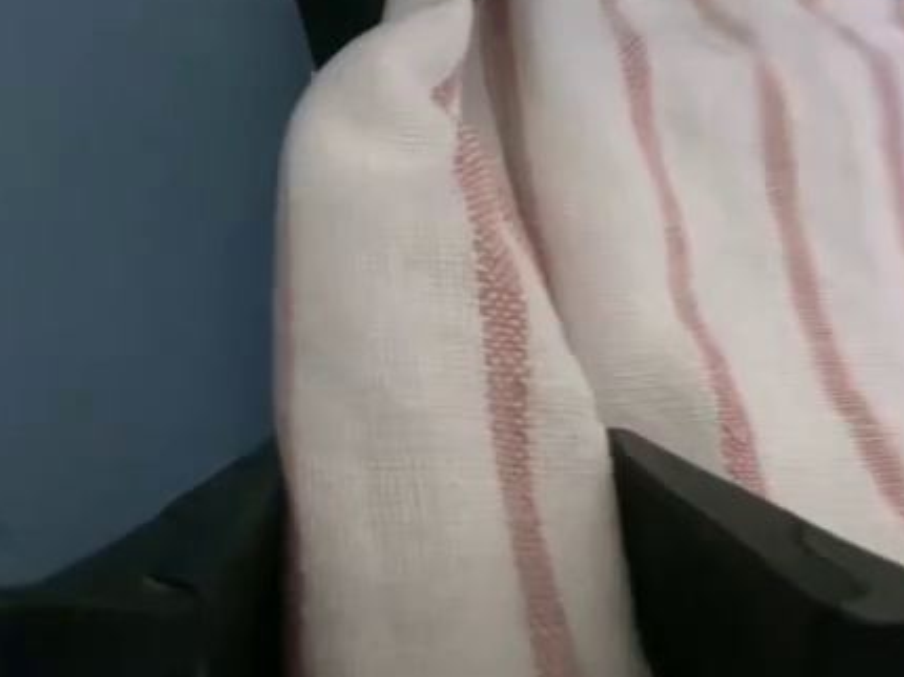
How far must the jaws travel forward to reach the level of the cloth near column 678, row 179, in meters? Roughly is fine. 0.05 meters
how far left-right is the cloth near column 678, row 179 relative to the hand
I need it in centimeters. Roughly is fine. right 5 centimeters
